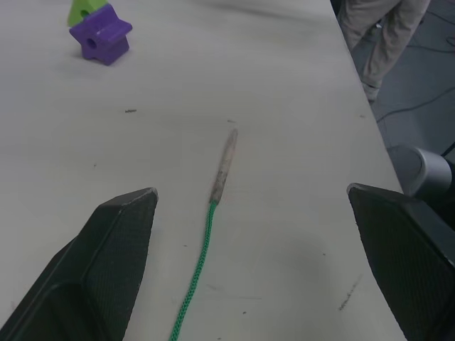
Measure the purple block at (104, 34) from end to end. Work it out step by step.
Actual size: about 3.7 cm
Endpoints: (82, 52), (123, 21)
Size in pixels = sqrt((123 - 82)^2 + (52 - 21)^2) = 51 px
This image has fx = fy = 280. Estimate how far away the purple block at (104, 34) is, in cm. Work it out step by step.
Depth = focal length * actual size / size in pixels = 280 * 3.7 / 51 = 20.3 cm
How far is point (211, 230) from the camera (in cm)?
12.4
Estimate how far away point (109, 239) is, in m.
0.064
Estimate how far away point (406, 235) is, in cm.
6.9
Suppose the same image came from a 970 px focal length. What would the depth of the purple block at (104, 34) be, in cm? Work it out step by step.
Depth = focal length * actual size / size in pixels = 970 * 3.7 / 51 = 70.4 cm
